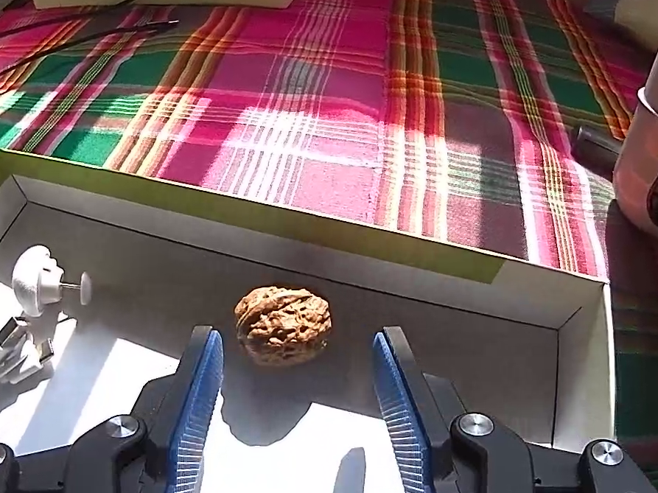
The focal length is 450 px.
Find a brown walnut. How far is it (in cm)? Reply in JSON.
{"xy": [284, 325], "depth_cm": 12.9}
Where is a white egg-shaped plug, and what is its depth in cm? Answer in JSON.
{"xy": [39, 282], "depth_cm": 14.4}
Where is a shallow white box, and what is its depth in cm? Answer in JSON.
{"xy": [584, 314], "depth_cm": 12.5}
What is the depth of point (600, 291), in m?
0.119
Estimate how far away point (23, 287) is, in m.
0.141
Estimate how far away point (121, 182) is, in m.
0.156
